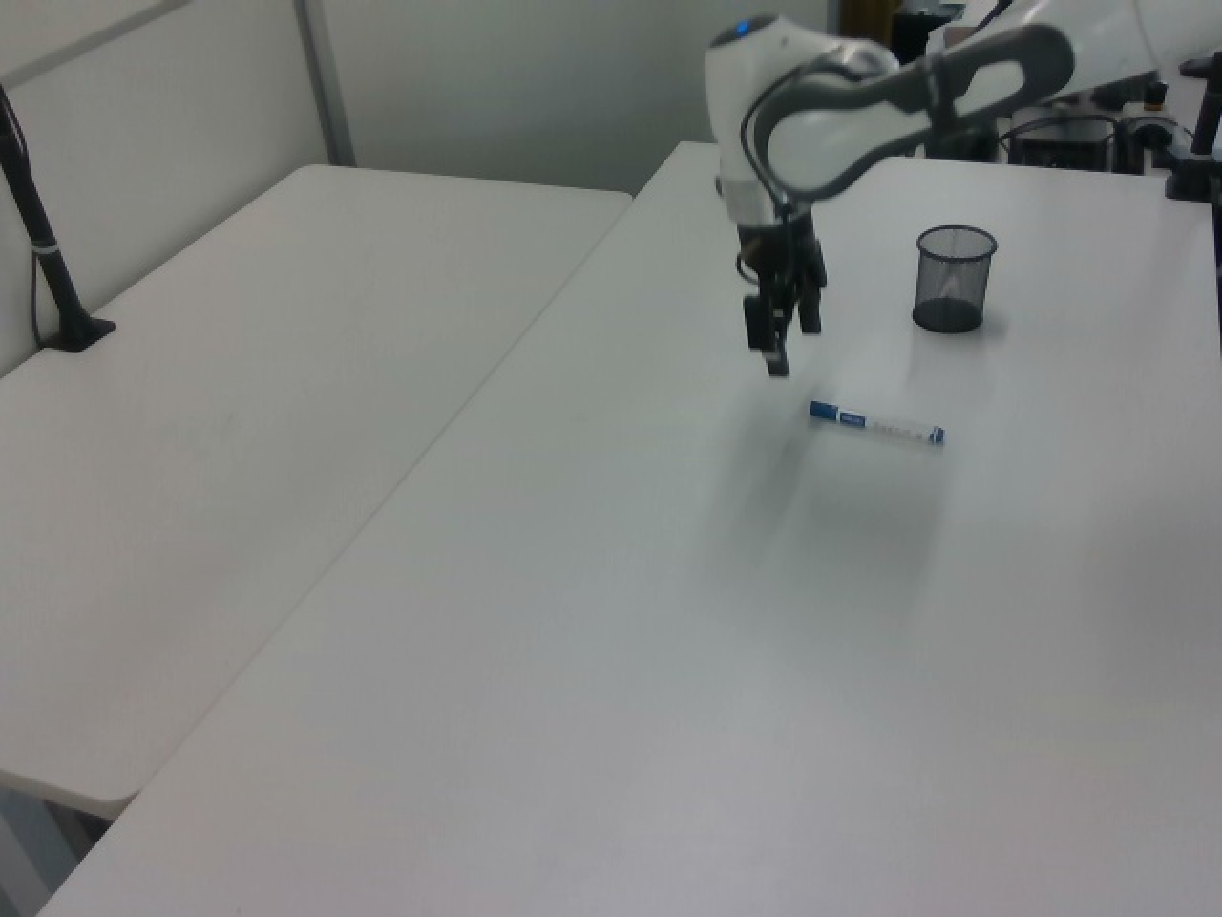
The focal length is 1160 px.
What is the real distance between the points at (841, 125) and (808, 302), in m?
0.323
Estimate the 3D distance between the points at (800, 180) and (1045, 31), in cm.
21.4
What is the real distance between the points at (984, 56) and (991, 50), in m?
0.007
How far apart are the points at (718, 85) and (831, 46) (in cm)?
10.4
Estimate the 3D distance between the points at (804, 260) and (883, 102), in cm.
24.2
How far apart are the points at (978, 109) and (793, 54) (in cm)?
19.7
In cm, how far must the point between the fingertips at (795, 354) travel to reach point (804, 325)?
4.5
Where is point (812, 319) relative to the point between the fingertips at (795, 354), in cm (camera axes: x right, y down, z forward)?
2.1, -3.9, 1.7
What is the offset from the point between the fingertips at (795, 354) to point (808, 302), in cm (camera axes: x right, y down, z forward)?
1.5, -5.6, 0.7
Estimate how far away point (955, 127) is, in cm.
91.9
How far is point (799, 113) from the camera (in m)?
0.950
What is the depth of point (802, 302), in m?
1.250
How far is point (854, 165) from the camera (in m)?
0.959
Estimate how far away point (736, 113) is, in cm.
105.9
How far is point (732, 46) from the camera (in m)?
1.031
